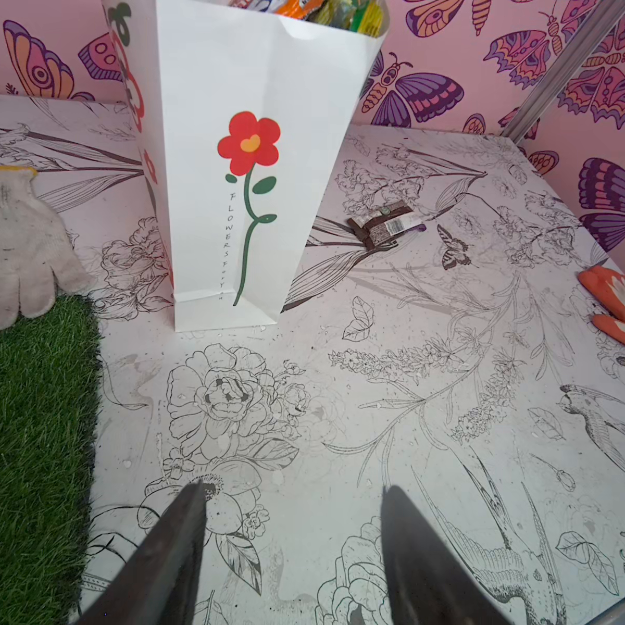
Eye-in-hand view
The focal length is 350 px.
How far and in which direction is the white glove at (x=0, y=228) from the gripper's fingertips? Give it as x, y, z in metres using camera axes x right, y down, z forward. -0.298, -0.124, 0.267
